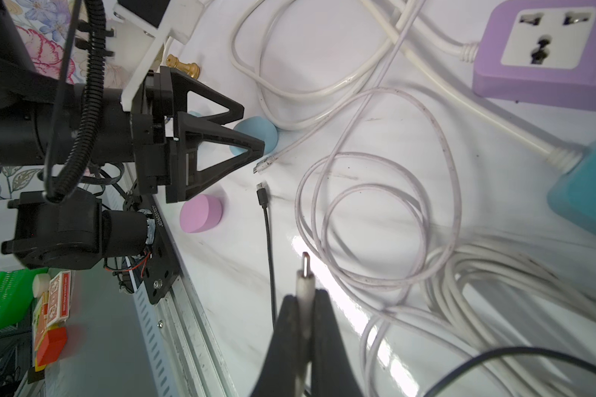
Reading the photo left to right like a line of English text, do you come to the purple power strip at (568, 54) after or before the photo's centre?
After.

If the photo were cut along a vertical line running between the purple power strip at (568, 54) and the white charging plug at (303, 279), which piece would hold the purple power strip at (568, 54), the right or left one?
Right.

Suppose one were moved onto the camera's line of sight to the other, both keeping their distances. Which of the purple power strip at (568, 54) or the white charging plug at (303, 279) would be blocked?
The purple power strip.

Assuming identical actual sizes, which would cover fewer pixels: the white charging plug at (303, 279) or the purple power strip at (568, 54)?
The purple power strip.

